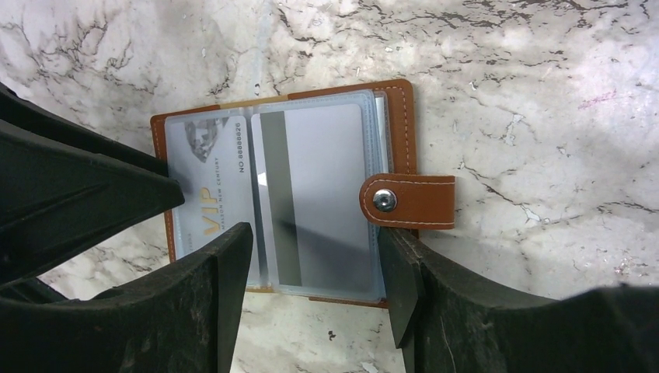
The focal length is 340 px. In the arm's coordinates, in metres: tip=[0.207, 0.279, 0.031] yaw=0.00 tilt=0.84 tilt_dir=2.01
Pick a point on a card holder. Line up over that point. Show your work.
Card holder: at (424, 193)
Where the gripper would land: (325, 225)
Offset right in the image ≈ 0.045 m
Offset up in the image ≈ 0.018 m
Image right, in the arm's axes = (cos(yaw), sin(yaw)) = (cos(0.00), sin(0.00)) = (1.000, 0.000)
Image up, in the arm's axes = (-sin(yaw), cos(yaw)) = (0.000, 1.000)
Move = offset right × image right + offset up × image up = 0.045 × (1.000, 0.000) + 0.018 × (0.000, 1.000) = (0.045, 0.018) m
Target = tip + move = (0.207, 0.279) + (0.045, 0.018) = (0.252, 0.297) m
Length of the move = √(0.045² + 0.018²) = 0.048 m
Lined up to begin with (within 0.02 m)? 0.048 ≥ 0.02, so no
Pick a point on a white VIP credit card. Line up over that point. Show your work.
White VIP credit card: at (207, 135)
Where the gripper would land: (325, 225)
Offset right in the image ≈ -0.069 m
Offset up in the image ≈ 0.042 m
Image right, in the arm's axes = (cos(yaw), sin(yaw)) = (cos(0.00), sin(0.00)) = (1.000, 0.000)
Image up, in the arm's axes = (-sin(yaw), cos(yaw)) = (0.000, 1.000)
Move = offset right × image right + offset up × image up = -0.069 × (1.000, 0.000) + 0.042 × (0.000, 1.000) = (-0.069, 0.042) m
Target = tip + move = (0.207, 0.279) + (-0.069, 0.042) = (0.138, 0.321) m
Length of the move = √((-0.069)² + 0.042²) = 0.081 m
Lined up to begin with (within 0.02 m)? 0.081 ≥ 0.02, so no
